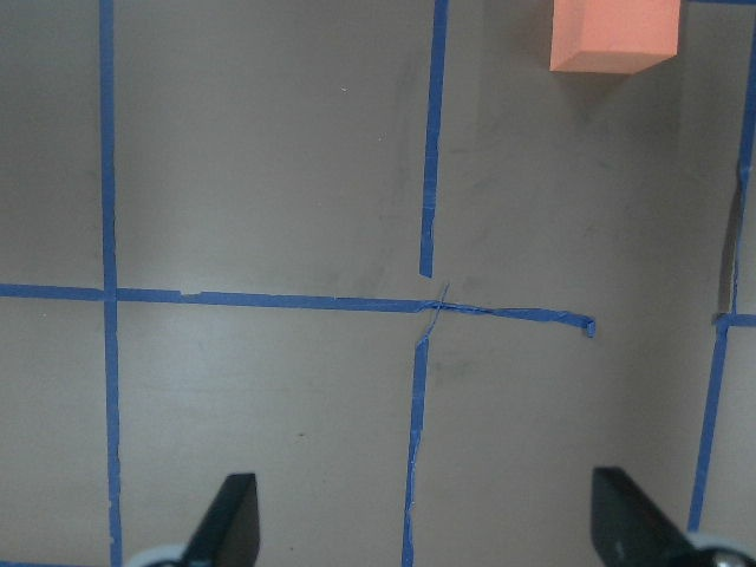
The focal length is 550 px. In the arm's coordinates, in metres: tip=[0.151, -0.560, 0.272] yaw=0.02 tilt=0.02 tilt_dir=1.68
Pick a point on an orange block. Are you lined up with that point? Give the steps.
Orange block: at (603, 36)
Spot straight below the gripper: (397, 331)
Gap right in the picture ~ 0.130 m
Gap up in the picture ~ 0.199 m
Picture right, in the arm's axes = (cos(yaw), sin(yaw)) = (cos(0.02), sin(0.02)) = (1.000, 0.020)
Picture up, in the arm's axes = (-sin(yaw), cos(yaw)) = (-0.020, 1.000)
Move = gap right * picture right + gap up * picture up = 0.130 * (1.000, 0.020) + 0.199 * (-0.020, 1.000) = (0.126, 0.202) m
New position = tip + move = (0.151, -0.560) + (0.126, 0.202) = (0.277, -0.358) m
Length of the move = sqrt(0.126**2 + 0.202**2) = 0.238 m
Lined up (within 0.02 m)? 0.238 >= 0.02, so no
